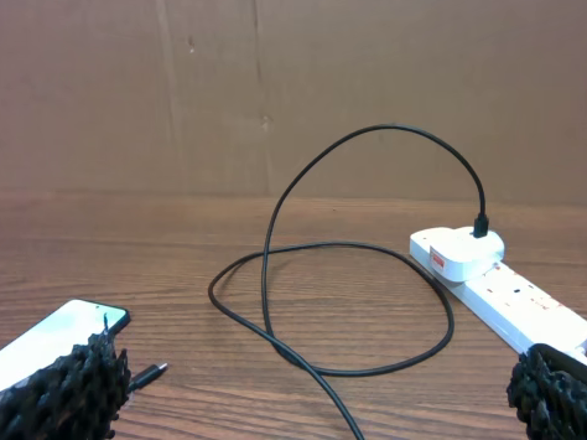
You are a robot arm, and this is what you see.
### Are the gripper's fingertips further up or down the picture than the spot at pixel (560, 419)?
up

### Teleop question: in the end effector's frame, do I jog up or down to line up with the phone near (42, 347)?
down

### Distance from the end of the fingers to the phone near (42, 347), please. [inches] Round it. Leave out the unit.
14

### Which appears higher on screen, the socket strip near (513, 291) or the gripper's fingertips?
the socket strip near (513, 291)

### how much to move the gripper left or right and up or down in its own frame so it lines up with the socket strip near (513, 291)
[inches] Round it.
right 7, then down 6

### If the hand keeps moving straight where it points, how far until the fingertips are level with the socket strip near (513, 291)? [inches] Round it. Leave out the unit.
9

